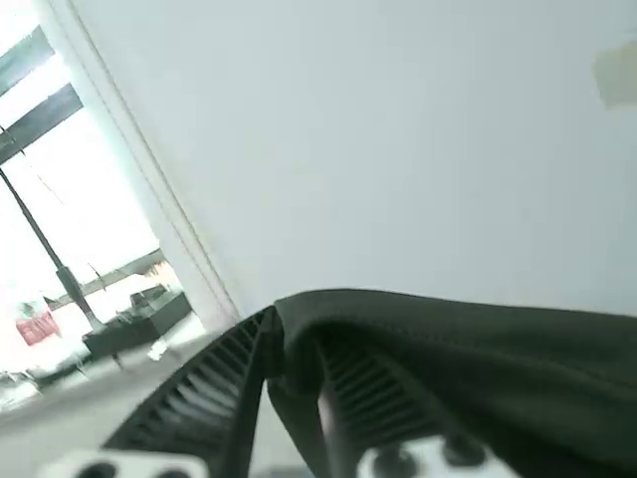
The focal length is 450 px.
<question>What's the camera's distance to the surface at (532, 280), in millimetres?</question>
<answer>The camera is 658mm from the surface at (532, 280).</answer>
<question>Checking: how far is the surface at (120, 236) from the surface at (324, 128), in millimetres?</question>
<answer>1941mm</answer>
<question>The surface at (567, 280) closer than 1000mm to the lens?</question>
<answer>yes</answer>
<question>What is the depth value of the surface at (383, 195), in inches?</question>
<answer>It's 26.7in away.</answer>
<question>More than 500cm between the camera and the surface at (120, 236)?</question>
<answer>no</answer>
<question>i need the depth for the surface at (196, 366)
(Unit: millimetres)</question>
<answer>The camera is 103mm from the surface at (196, 366).</answer>
